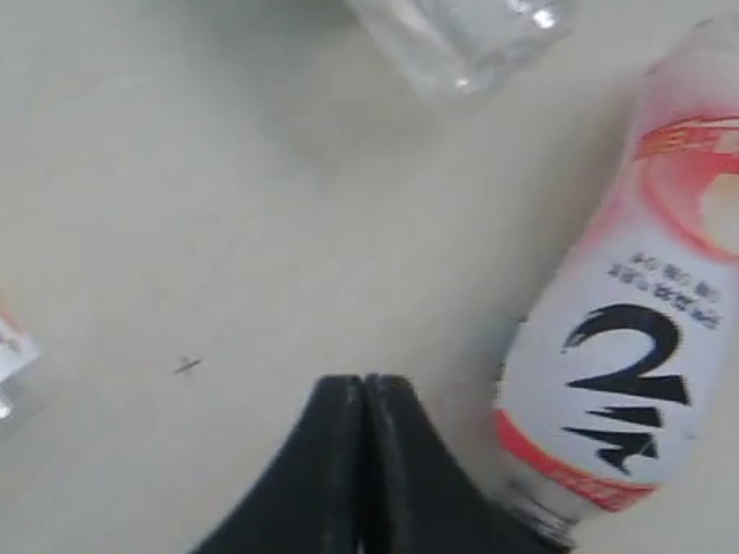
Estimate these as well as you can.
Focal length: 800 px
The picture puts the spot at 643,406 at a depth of twenty-six centimetres.
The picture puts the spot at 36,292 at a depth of twenty-nine centimetres.
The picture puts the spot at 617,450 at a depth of twenty-six centimetres.
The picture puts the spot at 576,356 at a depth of twenty-six centimetres.
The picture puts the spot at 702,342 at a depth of twenty-six centimetres.
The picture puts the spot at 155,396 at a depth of thirty centimetres.
